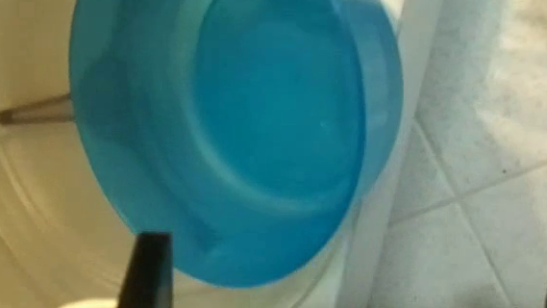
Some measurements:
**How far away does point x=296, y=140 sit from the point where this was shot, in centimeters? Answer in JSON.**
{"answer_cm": 26.5}

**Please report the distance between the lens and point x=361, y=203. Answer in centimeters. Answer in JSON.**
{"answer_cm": 26.2}

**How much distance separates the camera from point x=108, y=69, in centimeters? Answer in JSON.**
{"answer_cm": 27.7}

